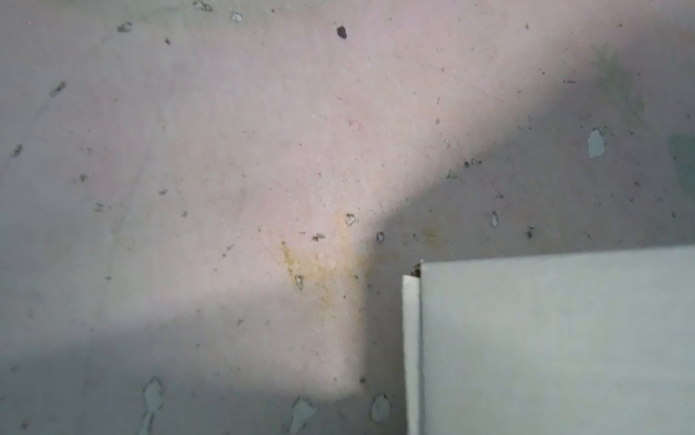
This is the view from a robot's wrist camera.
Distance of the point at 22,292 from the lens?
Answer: about 0.084 meters
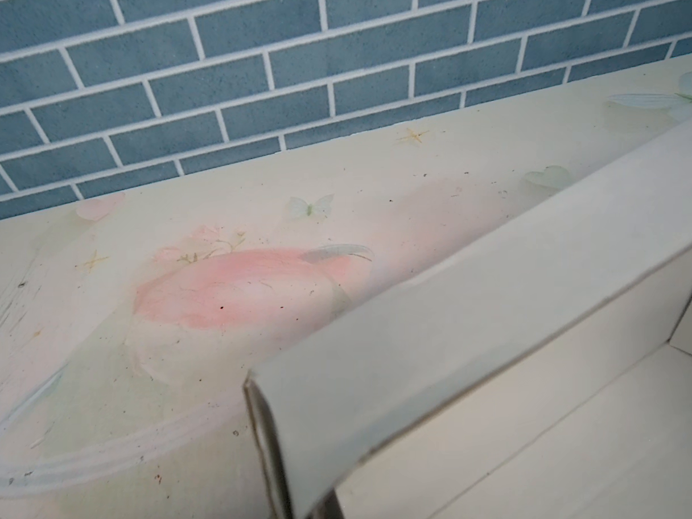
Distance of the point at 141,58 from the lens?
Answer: about 0.371 meters
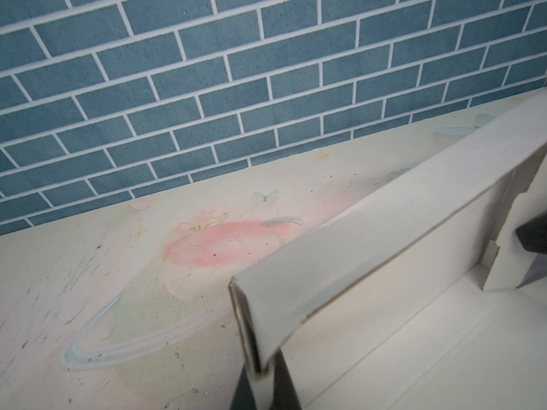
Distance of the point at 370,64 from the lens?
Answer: about 0.441 meters
